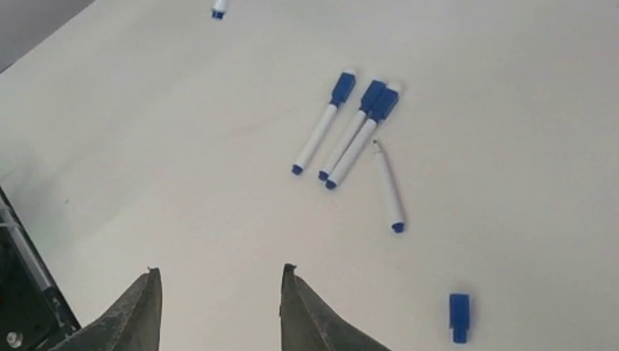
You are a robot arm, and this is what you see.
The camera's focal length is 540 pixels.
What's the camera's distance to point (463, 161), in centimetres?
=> Relative to the camera, point (463, 161) sits at a depth of 45.6 cm.
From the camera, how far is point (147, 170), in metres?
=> The estimated depth of point (147, 170) from the camera is 0.502 m.
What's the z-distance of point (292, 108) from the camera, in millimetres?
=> From the lens, point (292, 108) is about 510 mm away.
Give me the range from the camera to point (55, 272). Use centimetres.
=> In camera coordinates, point (55, 272) has a depth of 46.2 cm.
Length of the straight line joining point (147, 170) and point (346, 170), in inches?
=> The straight-line distance between point (147, 170) and point (346, 170) is 7.4 in.
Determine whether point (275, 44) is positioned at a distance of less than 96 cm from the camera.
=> Yes
